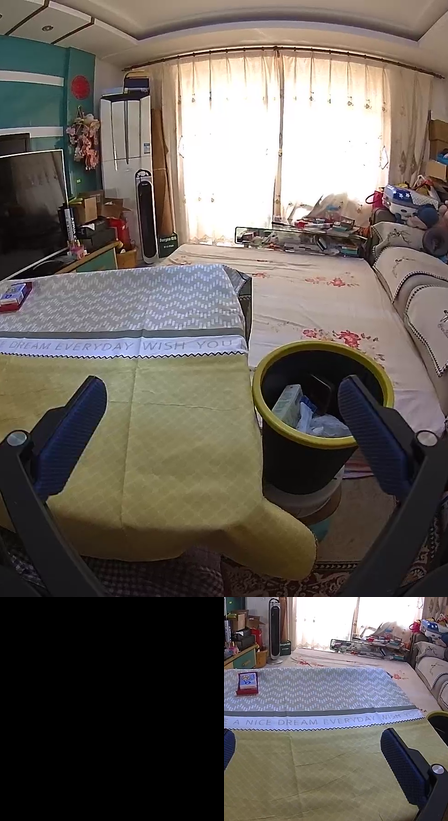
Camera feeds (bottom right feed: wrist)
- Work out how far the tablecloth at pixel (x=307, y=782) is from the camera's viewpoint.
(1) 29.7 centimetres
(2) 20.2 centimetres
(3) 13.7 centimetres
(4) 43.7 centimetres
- 1
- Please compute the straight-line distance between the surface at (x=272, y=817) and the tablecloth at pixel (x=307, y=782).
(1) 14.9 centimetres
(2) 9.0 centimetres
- 2
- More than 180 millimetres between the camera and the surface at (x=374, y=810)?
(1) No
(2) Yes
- 2
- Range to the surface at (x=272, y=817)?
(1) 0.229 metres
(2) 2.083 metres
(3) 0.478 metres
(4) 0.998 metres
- 1
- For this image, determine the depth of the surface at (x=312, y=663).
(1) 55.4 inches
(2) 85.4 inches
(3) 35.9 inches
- 2
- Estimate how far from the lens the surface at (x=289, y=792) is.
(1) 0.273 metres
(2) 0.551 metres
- 1
